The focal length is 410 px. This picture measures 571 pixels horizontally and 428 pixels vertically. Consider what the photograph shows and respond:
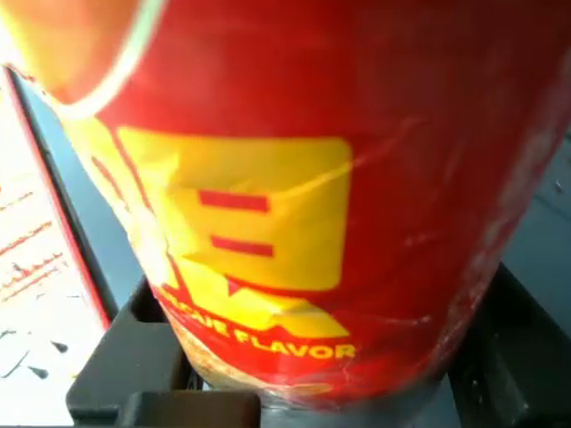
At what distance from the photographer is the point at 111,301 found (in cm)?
28.9

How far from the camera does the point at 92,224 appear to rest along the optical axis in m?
0.331

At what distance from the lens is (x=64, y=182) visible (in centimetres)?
36.2

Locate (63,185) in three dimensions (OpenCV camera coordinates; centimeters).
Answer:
(-19.5, -2.5, 36.1)

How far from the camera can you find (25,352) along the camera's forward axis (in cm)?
127.3

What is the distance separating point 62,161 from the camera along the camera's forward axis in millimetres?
374

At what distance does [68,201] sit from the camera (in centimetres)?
34.9

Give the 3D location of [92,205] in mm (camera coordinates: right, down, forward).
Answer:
(-160, -7, 340)

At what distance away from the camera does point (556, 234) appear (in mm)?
267

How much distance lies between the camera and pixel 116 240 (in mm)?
316

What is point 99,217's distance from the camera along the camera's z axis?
0.332 m
